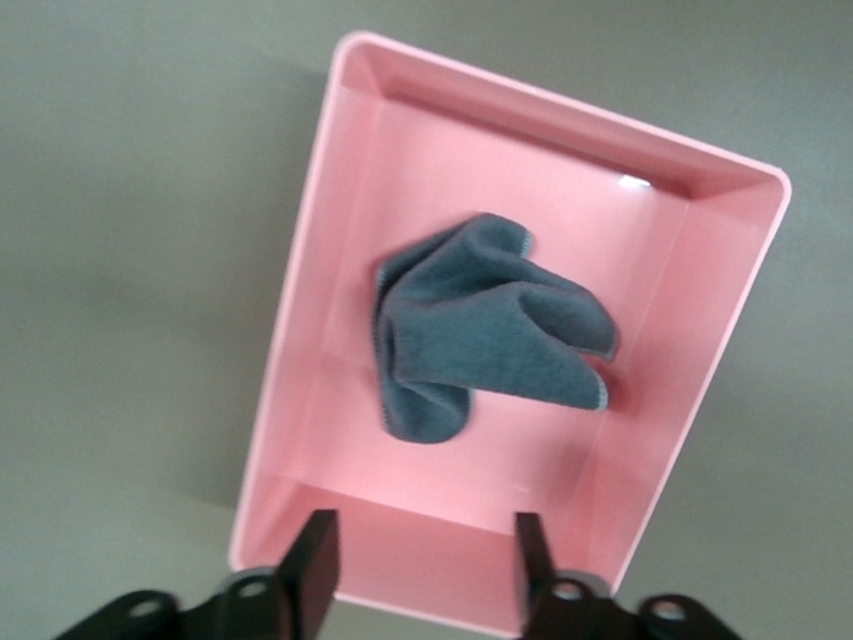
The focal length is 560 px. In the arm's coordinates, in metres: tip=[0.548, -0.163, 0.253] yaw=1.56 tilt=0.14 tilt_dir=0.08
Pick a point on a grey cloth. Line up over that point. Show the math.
Grey cloth: at (470, 318)
Where the gripper would land: (441, 356)
Error right in the image ≈ 0.018 m
Error up in the image ≈ 0.023 m
Image right, in the arm's axes = (cos(yaw), sin(yaw)) = (cos(1.56), sin(1.56)) = (0.011, 1.000)
Image up, in the arm's axes = (-sin(yaw), cos(yaw)) = (-1.000, 0.011)
Move = error right × image right + error up × image up = 0.018 × (0.011, 1.000) + 0.023 × (-1.000, 0.011) = (-0.023, 0.018) m
New position = tip + move = (0.548, -0.163) + (-0.023, 0.018) = (0.525, -0.145) m
Distance to move = √((-0.023)² + 0.018²) = 0.029 m
Already lined up (within 0.02 m)? 0.029 ≥ 0.02, so no
